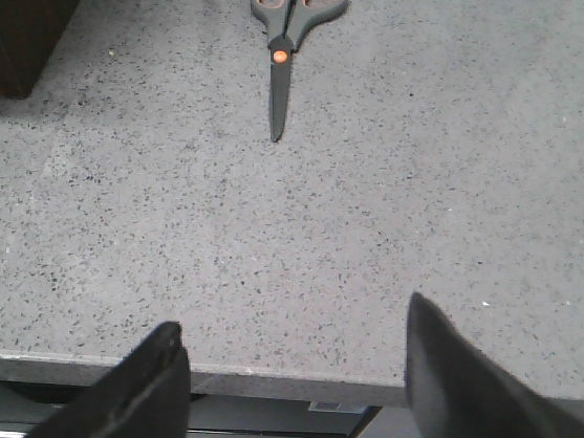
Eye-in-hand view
(1) Estimate the camera's range to point x=59, y=73. Reply in plain English.
Solution: The picture puts point x=59, y=73 at a depth of 14.1 inches.
(2) Compute the depth of point x=233, y=169 in camera coordinates. Reply in plain English.
Solution: The depth at point x=233, y=169 is 12.9 inches.
(3) Estimate the true distance between point x=233, y=169 and point x=480, y=242. Reply in plain English.
Solution: The direct distance between point x=233, y=169 and point x=480, y=242 works out to 6.3 inches.
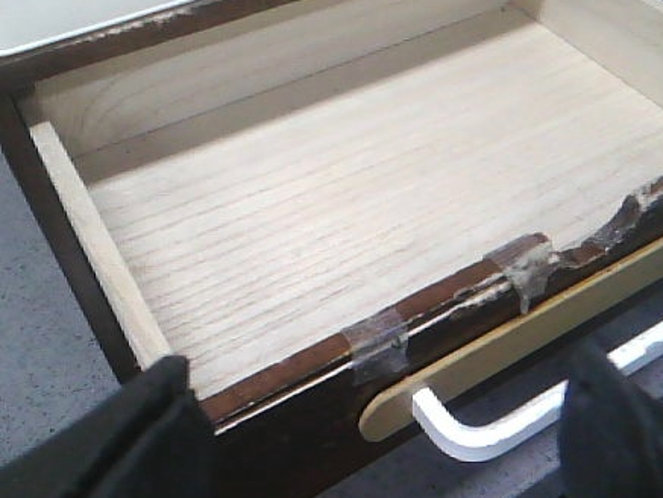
(4) Estimate the camera's range to point x=645, y=488. Reply in plain English.
Solution: The picture puts point x=645, y=488 at a depth of 3.4 inches.
(5) Compute the depth of point x=386, y=315 in camera coordinates. Reply in plain English.
Solution: The depth at point x=386, y=315 is 9.4 inches.
(6) Estimate the true distance between point x=140, y=20 and point x=329, y=447. Reply in plain English.
Solution: The direct distance between point x=140, y=20 and point x=329, y=447 works out to 8.0 inches.
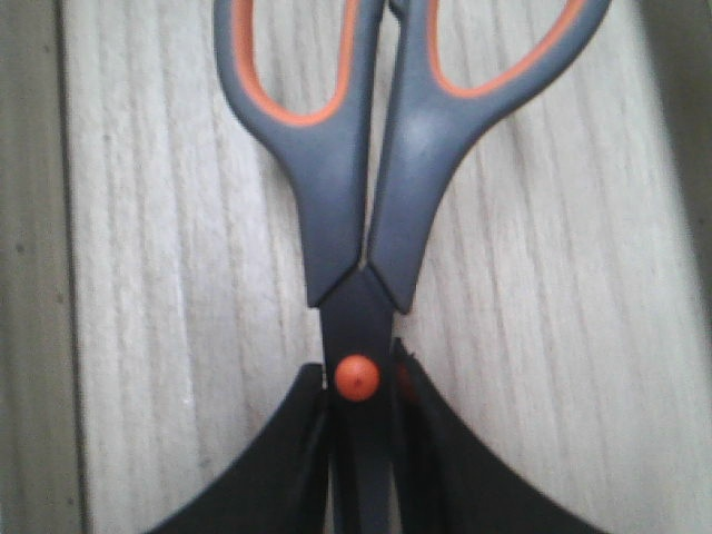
(7) Estimate the camera's range to point x=231, y=419. Reply in plain English.
Solution: The picture puts point x=231, y=419 at a depth of 6.0 inches.
(8) Compute the depth of point x=690, y=323 in camera coordinates. Reply in plain English.
Solution: The depth at point x=690, y=323 is 6.7 inches.
(9) Estimate the true distance between point x=487, y=284 and point x=666, y=27. Reply in plain English.
Solution: The direct distance between point x=487, y=284 and point x=666, y=27 works out to 4.2 inches.
